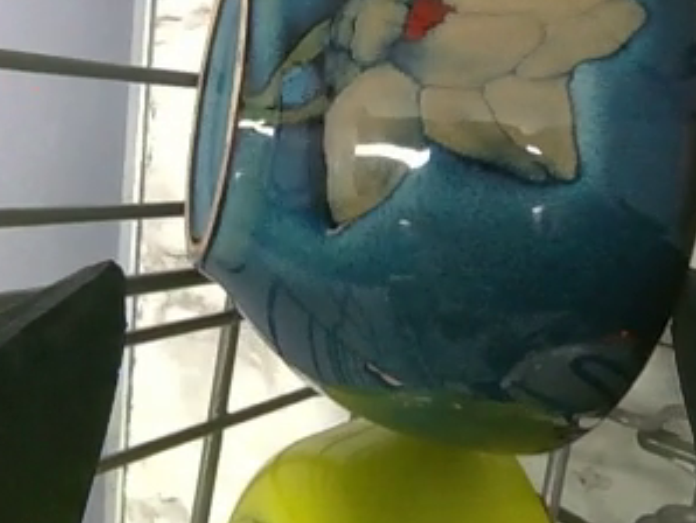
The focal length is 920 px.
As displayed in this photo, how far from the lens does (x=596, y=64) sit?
0.116 meters

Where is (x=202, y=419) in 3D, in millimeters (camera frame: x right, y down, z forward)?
(-55, 59, 365)

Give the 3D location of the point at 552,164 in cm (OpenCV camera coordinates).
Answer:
(2.7, -1.3, 11.7)

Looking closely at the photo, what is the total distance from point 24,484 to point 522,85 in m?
0.080

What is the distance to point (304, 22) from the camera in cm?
13.4

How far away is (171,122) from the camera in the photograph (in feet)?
1.202

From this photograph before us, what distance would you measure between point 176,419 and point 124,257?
0.080 meters

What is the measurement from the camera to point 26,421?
120 millimetres

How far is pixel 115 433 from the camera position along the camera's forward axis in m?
0.394

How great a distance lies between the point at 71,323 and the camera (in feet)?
0.435

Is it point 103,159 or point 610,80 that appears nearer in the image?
point 610,80

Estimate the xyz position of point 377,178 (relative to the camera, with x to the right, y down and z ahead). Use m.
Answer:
(0.004, -0.011, 0.124)

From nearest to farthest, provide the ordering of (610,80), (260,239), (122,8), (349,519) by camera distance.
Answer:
1. (610,80)
2. (260,239)
3. (349,519)
4. (122,8)

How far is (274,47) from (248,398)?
0.754ft

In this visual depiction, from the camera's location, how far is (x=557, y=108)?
117 millimetres

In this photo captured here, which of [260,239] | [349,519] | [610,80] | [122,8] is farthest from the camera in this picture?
[122,8]

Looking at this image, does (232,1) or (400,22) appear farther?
(232,1)

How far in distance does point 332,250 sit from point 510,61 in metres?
0.036

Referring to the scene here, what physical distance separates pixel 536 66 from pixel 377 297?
0.125 feet

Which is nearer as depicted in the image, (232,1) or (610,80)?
(610,80)

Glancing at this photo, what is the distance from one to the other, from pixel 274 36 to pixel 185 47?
234mm

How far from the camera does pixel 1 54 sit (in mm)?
163

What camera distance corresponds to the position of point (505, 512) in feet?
0.614
